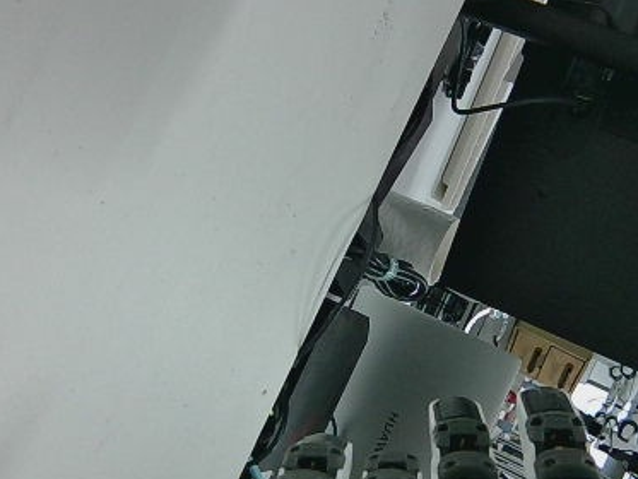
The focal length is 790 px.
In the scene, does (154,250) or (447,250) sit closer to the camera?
(154,250)

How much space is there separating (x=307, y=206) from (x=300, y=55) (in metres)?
0.113

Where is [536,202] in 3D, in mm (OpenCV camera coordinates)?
(220, -38, 792)

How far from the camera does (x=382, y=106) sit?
55.8cm

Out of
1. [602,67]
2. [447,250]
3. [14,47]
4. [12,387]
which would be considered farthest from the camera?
[447,250]

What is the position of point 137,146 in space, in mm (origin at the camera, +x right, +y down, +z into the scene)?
(-72, -37, 331)

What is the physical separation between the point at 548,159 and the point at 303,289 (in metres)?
0.348

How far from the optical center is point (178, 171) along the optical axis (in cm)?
36.5

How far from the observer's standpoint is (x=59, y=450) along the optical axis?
36.8cm

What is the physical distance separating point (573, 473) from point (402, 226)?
0.676m

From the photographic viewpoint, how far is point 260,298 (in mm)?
504

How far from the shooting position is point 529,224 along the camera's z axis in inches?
31.30

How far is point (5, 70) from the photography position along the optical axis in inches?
10.17

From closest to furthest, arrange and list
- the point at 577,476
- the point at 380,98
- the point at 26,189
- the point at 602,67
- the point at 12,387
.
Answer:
the point at 577,476
the point at 26,189
the point at 12,387
the point at 380,98
the point at 602,67

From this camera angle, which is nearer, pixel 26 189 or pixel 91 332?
pixel 26 189

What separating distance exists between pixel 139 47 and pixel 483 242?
22.25 inches

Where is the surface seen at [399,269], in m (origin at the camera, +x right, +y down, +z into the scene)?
(0.076, 0.028, 0.751)

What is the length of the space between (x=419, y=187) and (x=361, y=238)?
35.3 centimetres

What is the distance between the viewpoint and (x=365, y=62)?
500mm

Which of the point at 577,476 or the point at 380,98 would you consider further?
the point at 380,98

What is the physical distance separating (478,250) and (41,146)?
1.954 feet

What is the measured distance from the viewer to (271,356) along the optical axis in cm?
56.2

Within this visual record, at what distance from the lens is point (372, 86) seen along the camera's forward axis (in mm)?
523
